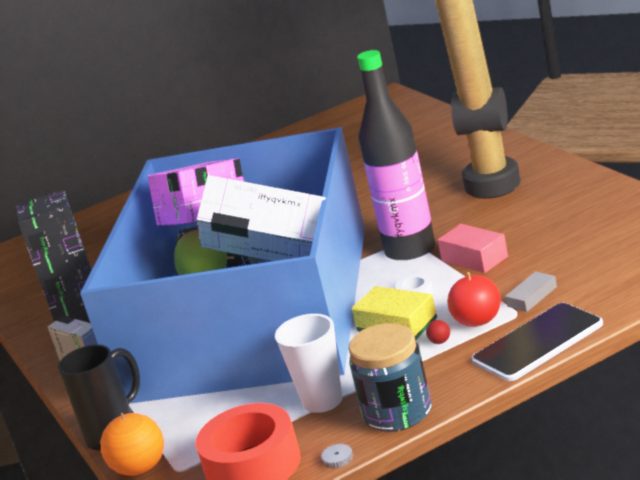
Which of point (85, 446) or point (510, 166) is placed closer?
point (85, 446)

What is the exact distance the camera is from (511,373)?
1.577m

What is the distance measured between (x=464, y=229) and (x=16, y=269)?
0.766 meters

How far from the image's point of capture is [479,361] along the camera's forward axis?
63.58 inches

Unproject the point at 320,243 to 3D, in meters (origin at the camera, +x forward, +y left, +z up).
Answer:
(1.639, -0.001, -0.004)

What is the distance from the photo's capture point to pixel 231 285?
1620 mm

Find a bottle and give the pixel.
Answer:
(393, 169)

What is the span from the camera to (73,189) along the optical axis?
2314 mm

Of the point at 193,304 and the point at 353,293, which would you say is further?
the point at 353,293

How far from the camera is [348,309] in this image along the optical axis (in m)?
1.766

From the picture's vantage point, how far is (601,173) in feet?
6.603

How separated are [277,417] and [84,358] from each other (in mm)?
280

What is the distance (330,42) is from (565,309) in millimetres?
953

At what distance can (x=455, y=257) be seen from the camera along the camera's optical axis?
1.850 m

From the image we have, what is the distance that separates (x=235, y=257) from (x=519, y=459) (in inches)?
37.90

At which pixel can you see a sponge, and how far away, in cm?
(395, 309), 170.7 cm

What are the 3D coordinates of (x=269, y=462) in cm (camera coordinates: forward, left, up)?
(147.7, 5.6, -24.8)

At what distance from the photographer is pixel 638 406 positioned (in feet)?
8.876

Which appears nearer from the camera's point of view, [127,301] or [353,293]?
[127,301]
